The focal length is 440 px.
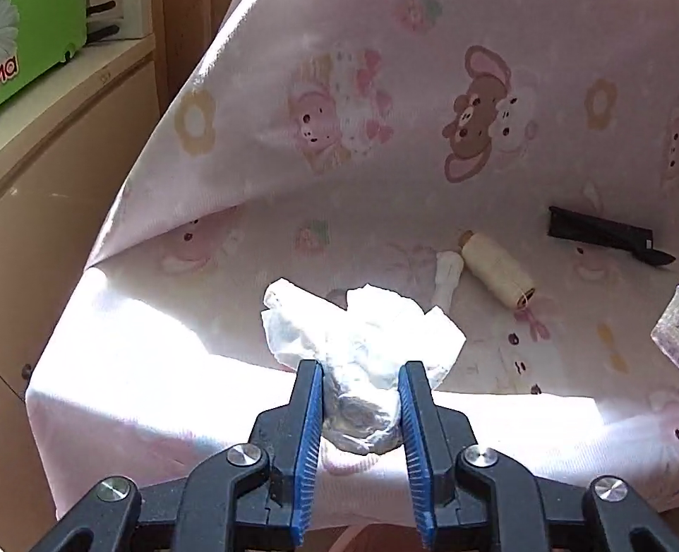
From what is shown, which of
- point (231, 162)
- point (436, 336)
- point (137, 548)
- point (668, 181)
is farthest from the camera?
point (668, 181)

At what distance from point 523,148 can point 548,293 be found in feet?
0.327

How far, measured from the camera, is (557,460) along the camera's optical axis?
6.79 inches

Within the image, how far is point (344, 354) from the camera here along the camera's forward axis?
12.8cm

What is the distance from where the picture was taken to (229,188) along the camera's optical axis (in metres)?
0.243

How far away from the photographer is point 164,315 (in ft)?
0.696

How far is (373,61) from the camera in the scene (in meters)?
0.228

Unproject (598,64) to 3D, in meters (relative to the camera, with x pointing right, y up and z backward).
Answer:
(0.166, 0.136, -0.219)

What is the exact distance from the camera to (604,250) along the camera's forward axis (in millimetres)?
282

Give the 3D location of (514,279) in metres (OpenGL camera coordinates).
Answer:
(0.097, -0.002, -0.228)

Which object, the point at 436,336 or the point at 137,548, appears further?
the point at 436,336

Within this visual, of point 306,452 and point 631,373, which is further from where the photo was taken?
point 631,373

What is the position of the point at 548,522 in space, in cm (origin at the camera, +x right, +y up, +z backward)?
(3.7, -4.5, -6.3)

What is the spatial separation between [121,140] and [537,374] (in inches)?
20.82

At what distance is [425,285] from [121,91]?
0.452 m

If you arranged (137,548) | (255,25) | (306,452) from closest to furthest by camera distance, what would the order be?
(137,548)
(306,452)
(255,25)

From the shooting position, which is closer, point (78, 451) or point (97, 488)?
point (97, 488)

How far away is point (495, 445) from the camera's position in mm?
178

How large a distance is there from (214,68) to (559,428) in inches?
10.02

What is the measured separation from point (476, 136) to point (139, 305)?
0.754 feet

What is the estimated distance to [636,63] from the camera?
8.37 inches

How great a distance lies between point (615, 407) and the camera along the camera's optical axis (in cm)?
19.2

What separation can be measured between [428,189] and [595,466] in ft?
0.657
